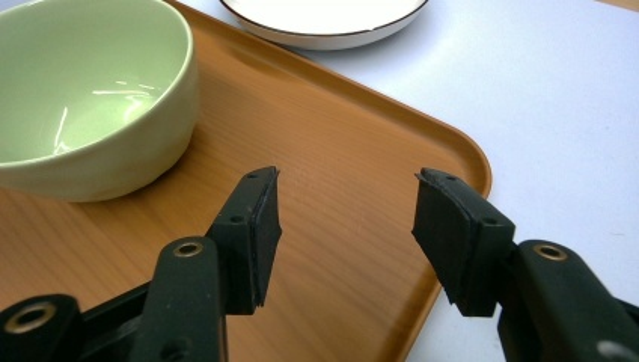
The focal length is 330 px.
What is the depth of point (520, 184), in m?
0.191
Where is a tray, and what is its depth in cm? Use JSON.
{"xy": [290, 116], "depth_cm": 21.6}
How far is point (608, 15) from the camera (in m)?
0.274
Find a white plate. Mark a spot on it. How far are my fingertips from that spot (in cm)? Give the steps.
Where the fingertips would meet: at (344, 199), depth ≈ 11.2 cm
White plate: at (306, 24), depth ≈ 26.4 cm
Forward = object depth - fingertip depth = 26.4 - 11.2 = 15.2 cm
Right of the fingertips ≈ -1.9 cm
Down from the fingertips ≈ -13.2 cm
Total distance = sqrt(forward^2 + right^2 + down^2) = sqrt(15.2^2 + (-1.9)^2 + (-13.2)^2) = 20.2 cm
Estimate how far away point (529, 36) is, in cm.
26.2
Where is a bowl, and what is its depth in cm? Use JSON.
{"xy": [98, 70], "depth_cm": 20.5}
